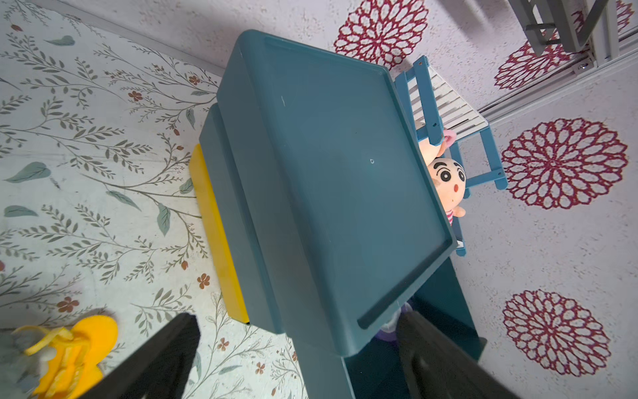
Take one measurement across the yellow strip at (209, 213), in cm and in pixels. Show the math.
Physical size ≈ 19.4 cm
Edges: (193, 153), (239, 321)
Size in the image = √((239 − 193)² + (321 − 153)²) = 174 px
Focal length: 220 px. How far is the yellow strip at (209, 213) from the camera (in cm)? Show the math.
Distance from the camera = focal length × physical size ÷ size in the image = 220 × 19.4 ÷ 174 = 24.5 cm
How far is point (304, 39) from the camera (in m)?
0.41
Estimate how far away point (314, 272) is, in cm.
13.6
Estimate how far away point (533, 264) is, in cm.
57.9
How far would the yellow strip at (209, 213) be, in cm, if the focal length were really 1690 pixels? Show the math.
Distance from the camera = focal length × physical size ÷ size in the image = 1690 × 19.4 ÷ 174 = 188.4 cm
